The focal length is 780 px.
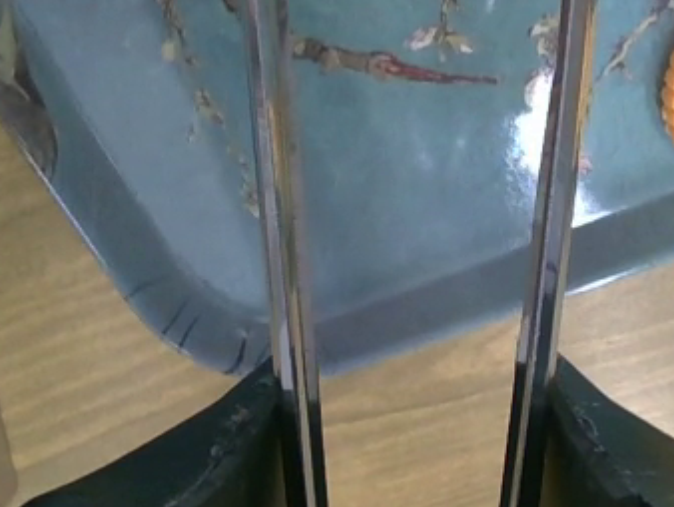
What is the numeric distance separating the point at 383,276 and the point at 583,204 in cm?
6.2

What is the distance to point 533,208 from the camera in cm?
21.6

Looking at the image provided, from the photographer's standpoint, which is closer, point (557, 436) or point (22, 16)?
point (557, 436)

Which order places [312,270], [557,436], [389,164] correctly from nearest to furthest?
[557,436], [389,164], [312,270]

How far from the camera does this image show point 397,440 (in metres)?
0.268

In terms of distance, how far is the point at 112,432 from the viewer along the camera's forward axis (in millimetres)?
282

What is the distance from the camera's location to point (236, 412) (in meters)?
0.109

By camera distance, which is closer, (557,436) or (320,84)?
(557,436)

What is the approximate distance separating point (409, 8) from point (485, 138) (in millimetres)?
40

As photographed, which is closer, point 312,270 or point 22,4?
point 22,4

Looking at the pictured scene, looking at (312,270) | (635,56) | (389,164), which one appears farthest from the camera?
(312,270)

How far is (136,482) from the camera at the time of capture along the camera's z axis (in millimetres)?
86

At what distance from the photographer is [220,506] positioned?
8.6 cm

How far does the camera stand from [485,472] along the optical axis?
0.269 metres

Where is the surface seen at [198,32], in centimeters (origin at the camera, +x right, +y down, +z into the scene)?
(-3.5, -5.7, 20.6)

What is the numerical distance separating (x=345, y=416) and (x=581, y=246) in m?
0.101

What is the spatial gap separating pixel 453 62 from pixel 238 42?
0.056m

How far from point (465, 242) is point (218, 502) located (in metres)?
0.151

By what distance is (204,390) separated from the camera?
10.53 inches

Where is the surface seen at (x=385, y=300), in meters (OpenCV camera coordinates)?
(0.015, 0.014, 0.236)

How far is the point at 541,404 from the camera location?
0.118m

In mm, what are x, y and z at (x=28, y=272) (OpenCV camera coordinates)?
(-95, 6, 255)

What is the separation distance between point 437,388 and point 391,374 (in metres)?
0.016
